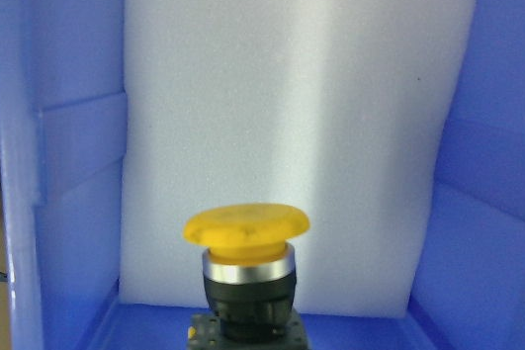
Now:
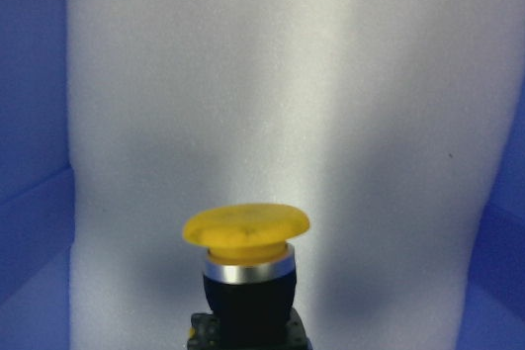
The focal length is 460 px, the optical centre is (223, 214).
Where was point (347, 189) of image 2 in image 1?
[340, 107]
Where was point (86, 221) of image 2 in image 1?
[136, 136]
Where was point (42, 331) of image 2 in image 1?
[106, 215]
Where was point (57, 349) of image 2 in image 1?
[114, 238]
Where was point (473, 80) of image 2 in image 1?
[434, 19]
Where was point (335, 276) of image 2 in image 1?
[331, 179]
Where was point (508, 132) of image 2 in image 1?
[462, 60]
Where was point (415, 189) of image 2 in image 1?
[392, 106]
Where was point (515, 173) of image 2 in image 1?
[467, 89]
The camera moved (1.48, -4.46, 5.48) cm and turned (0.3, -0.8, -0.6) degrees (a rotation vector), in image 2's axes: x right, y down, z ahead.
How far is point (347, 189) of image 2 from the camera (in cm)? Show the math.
Same point in image 1: (340, 107)
Lens distortion: small
With the camera's turn undone = (340, 107) rotated by (-0.3, 0.8, 0.6) degrees = (348, 110)
Disparity in y = 110 - 189 = -79 px
Pixels from centre = 110 - 214 = -104 px
Depth = (focal length * move down - pixels from centre * move ahead) / disparity = (460 * (-4.46) - (-104) * 5.48) / (-79) = (-2051.6 - (-569.92)) / (-79) = -1481.68 / (-79) = 18.8 cm
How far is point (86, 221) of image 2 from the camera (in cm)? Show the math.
Same point in image 1: (136, 136)
Lens distortion: small
With the camera's turn undone = (136, 136) rotated by (-0.3, 0.8, 0.6) degrees = (144, 138)
Disparity in y = 138 - 221 = -83 px
Pixels from centre = 138 - 214 = -76 px
Depth = (focal length * move down - pixels from centre * move ahead) / disparity = (460 * (-4.46) - (-76) * 5.48) / (-83) = (-2051.6 - (-416.48)) / (-83) = -1635.12 / (-83) = 19.7 cm
